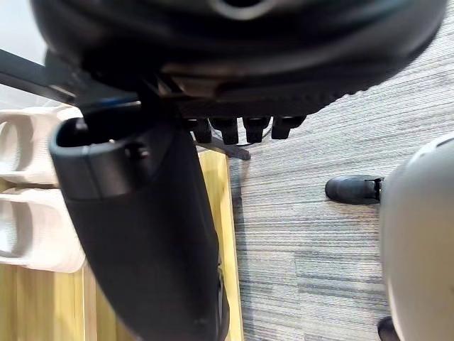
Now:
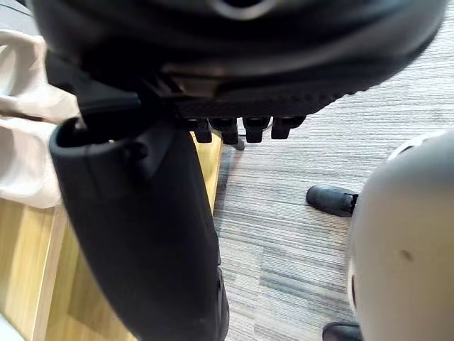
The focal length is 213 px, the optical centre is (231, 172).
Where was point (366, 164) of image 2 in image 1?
[380, 145]
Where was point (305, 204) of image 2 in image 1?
[326, 199]
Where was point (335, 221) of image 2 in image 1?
[362, 210]
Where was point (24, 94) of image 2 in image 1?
[31, 165]
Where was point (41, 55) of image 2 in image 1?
[38, 126]
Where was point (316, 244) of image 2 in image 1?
[347, 238]
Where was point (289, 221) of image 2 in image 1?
[313, 220]
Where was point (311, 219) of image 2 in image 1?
[337, 214]
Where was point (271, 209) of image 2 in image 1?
[292, 212]
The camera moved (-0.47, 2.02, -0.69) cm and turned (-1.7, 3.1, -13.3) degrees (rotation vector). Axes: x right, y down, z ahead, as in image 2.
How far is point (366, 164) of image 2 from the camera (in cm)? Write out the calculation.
In image 1: (380, 145)
Lens distortion: small
Without the rotation = (380, 145) rotated by (1.7, -3.1, 13.3) degrees = (367, 172)
Disparity in y = 172 - 164 = 8 px, too small to triangulate
Estimated depth ≈ 51.4 cm
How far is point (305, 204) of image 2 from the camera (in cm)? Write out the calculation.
In image 1: (326, 199)
Lens distortion: small
Without the rotation = (326, 199) rotated by (1.7, -3.1, 13.3) degrees = (304, 211)
Disparity in y = 211 - 204 = 7 px, too small to triangulate
Estimated depth ≈ 55.8 cm
